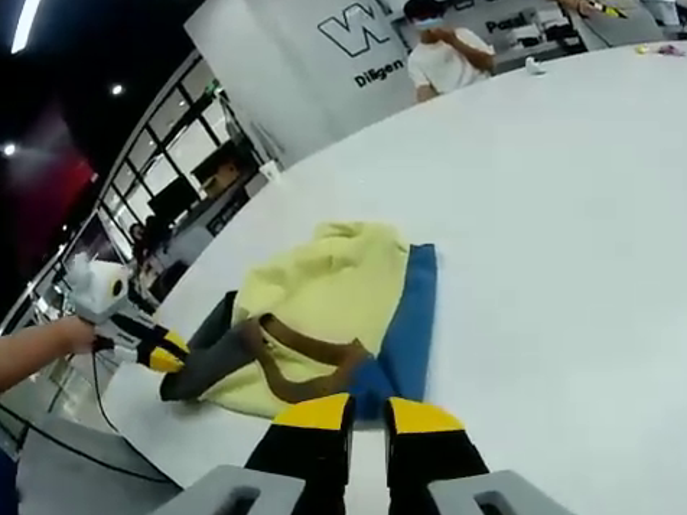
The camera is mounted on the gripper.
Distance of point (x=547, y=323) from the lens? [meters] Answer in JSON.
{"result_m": 0.172}

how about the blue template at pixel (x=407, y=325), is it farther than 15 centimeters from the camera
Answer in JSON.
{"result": true}

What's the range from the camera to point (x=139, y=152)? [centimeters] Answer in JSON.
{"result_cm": 418.5}

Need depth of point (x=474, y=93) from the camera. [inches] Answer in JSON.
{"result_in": 31.4}

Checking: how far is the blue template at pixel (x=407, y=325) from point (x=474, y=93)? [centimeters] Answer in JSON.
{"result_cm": 87.7}

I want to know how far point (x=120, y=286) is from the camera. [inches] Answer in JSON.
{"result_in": 13.3}

